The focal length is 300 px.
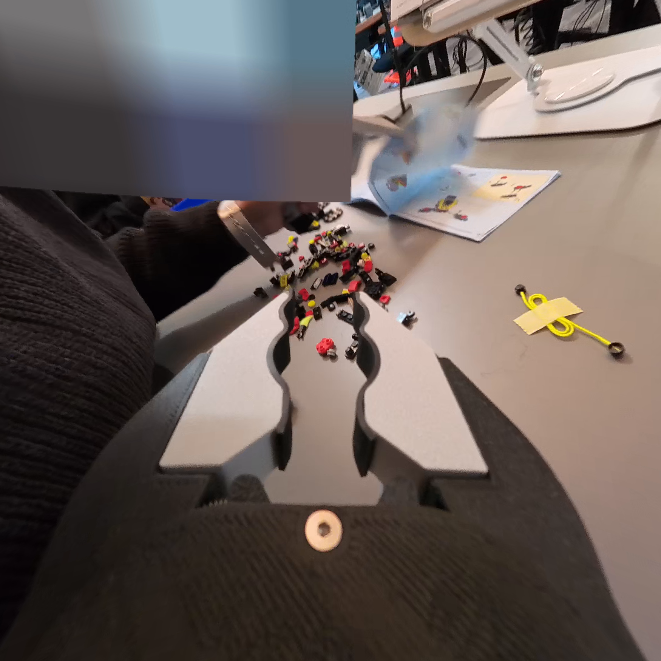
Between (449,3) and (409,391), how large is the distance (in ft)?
1.394

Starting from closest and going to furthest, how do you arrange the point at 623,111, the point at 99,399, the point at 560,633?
the point at 560,633
the point at 99,399
the point at 623,111

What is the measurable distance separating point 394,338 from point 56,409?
0.612 feet

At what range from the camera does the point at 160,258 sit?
306 millimetres

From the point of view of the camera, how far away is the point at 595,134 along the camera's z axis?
0.296 meters

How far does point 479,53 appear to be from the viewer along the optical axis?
6.558 feet

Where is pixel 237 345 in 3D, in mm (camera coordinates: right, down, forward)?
(-30, 5, 97)

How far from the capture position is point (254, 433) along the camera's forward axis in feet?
0.230

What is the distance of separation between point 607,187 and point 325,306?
0.256 m

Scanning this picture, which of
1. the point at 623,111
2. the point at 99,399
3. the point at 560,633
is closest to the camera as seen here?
the point at 560,633

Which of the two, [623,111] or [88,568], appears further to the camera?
[623,111]

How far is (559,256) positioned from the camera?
22.6cm

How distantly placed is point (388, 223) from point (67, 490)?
36.2 centimetres

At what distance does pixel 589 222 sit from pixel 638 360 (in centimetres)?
12.5

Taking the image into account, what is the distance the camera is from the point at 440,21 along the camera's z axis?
1.027ft

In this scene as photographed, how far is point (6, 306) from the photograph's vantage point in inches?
6.55

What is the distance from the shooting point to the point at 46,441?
6.12 inches

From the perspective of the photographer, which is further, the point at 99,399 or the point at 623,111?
the point at 623,111

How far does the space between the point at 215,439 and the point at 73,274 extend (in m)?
0.227

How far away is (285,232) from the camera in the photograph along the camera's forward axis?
1.589ft

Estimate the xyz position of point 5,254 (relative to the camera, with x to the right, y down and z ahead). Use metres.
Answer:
(-0.196, -0.046, 0.178)

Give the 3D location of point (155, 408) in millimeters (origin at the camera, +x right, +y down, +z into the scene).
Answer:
(-44, 19, 75)

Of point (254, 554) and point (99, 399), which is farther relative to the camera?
point (99, 399)
